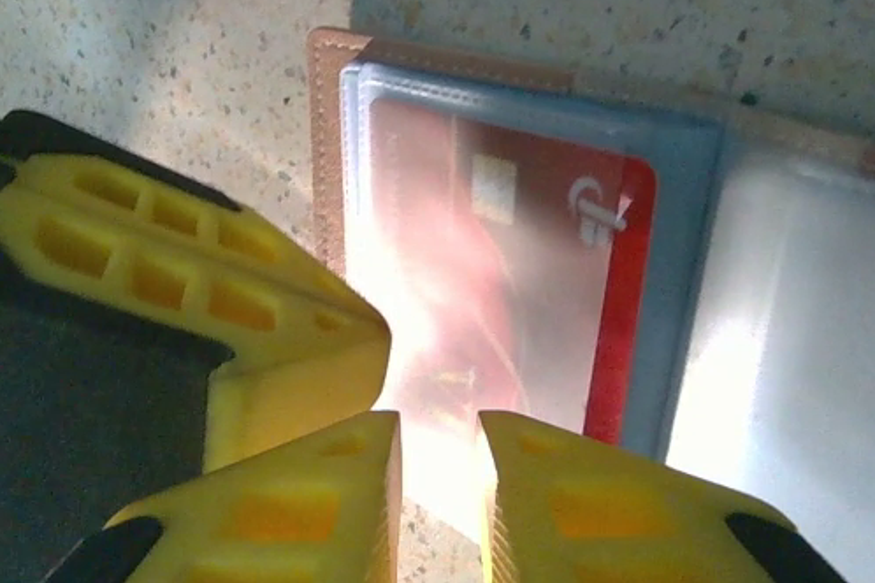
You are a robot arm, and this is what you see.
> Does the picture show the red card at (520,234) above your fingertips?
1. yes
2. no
1. yes
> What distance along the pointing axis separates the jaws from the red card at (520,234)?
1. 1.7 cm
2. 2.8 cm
2. 2.8 cm
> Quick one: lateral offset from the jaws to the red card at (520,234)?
Right by 1.3 cm.
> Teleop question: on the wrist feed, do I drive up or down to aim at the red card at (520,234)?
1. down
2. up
2. up
